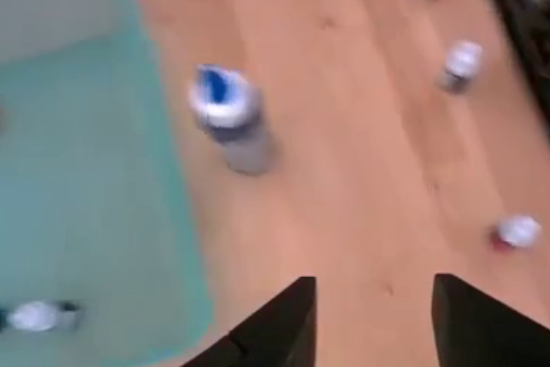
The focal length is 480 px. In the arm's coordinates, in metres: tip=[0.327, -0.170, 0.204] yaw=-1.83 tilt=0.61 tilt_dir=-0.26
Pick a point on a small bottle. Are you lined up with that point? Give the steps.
Small bottle: at (225, 98)
Where the gripper would land, going straight down: (347, 329)
Error right in the image ≈ -0.064 m
Error up in the image ≈ 0.111 m
Image right, in the arm's axes = (cos(yaw), sin(yaw)) = (cos(-1.83), sin(-1.83)) = (-0.256, -0.967)
Image up, in the arm's axes = (-sin(yaw), cos(yaw)) = (0.967, -0.256)
Move = error right × image right + error up × image up = -0.064 × (-0.256, -0.967) + 0.111 × (0.967, -0.256) = (0.124, 0.033) m
Goal = tip + move = (0.327, -0.170) + (0.124, 0.033) = (0.451, -0.137) m
Distance to move = √(0.124² + 0.033²) = 0.128 m
Lined up (within 0.02 m)? 0.128 ≥ 0.02, so no
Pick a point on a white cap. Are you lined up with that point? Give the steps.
White cap: at (464, 56)
Where the gripper would land, going straight down: (347, 329)
Error right in the image ≈ 0.078 m
Error up in the image ≈ 0.172 m
Image right, in the arm's axes = (cos(yaw), sin(yaw)) = (cos(-1.83), sin(-1.83)) = (-0.256, -0.967)
Image up, in the arm's axes = (-sin(yaw), cos(yaw)) = (0.967, -0.256)
Move = error right × image right + error up × image up = 0.078 × (-0.256, -0.967) + 0.172 × (0.967, -0.256) = (0.146, -0.119) m
Goal = tip + move = (0.327, -0.170) + (0.146, -0.119) = (0.473, -0.289) m
Distance to move = √(0.146² + (-0.119)²) = 0.188 m
Lined up (within 0.02 m)? 0.188 ≥ 0.02, so no
